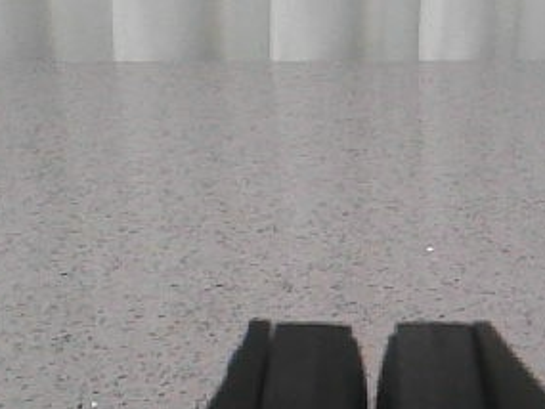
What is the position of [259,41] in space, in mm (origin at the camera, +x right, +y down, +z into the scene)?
(-11, -140, 804)

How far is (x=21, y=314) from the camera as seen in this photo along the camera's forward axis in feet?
1.24

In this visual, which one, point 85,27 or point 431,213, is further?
point 85,27

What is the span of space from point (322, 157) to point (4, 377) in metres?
0.26

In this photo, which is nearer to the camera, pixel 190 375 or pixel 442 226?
pixel 190 375

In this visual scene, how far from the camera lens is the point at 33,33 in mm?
828

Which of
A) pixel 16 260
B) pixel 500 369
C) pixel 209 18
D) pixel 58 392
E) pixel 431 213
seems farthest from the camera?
pixel 209 18

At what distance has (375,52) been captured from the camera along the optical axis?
2.618 feet

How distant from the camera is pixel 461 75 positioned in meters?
0.72

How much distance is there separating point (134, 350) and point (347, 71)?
451mm

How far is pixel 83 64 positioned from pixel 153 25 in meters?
0.07

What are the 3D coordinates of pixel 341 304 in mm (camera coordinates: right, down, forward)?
(27, 39, 368)

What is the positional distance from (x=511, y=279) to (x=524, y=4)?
0.48 m

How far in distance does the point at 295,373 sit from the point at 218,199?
385mm

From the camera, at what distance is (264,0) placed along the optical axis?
79.1cm

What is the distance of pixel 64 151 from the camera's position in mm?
574

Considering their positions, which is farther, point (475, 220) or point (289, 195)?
point (289, 195)

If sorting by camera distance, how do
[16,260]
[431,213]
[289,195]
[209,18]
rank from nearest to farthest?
[16,260]
[431,213]
[289,195]
[209,18]

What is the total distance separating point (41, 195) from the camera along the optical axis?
50.4 cm

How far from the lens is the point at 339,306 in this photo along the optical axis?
1.201ft

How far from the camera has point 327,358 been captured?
105mm

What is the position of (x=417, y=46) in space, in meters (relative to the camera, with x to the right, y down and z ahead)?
(0.123, -0.135, 0.787)

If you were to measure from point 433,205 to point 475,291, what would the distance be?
3.83 inches
